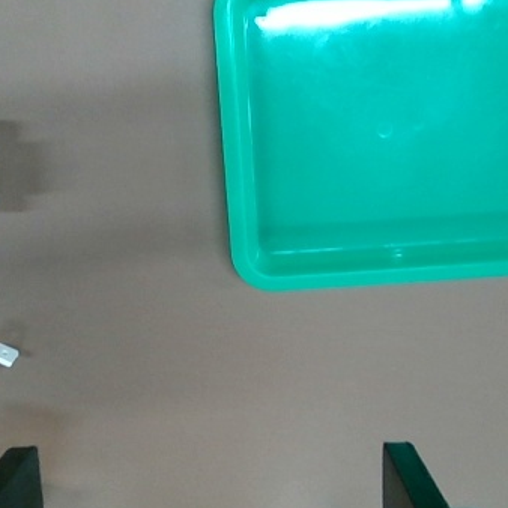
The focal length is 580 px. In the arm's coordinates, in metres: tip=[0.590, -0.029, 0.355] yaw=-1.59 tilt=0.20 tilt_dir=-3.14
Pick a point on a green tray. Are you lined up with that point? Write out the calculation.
Green tray: pixel (427, 122)
Going straight down, the gripper lands at: (230, 188)
Gap right in the picture ≈ 0.167 m
Gap up in the picture ≈ 0.050 m
Picture right, in the arm's axes = (cos(yaw), sin(yaw)) = (cos(-1.59), sin(-1.59)) = (-0.019, -1.000)
Picture up, in the arm's axes = (-sin(yaw), cos(yaw)) = (1.000, -0.019)
Move = gap right × picture right + gap up × picture up = 0.167 × (-0.019, -1.000) + 0.050 × (1.000, -0.019) = (0.047, -0.168) m
New position = tip + move = (0.590, -0.029) + (0.047, -0.168) = (0.637, -0.197) m
Distance to move = √(0.047² + (-0.168)²) = 0.174 m
Lined up (within 0.02 m)? 0.174 ≥ 0.02, so no
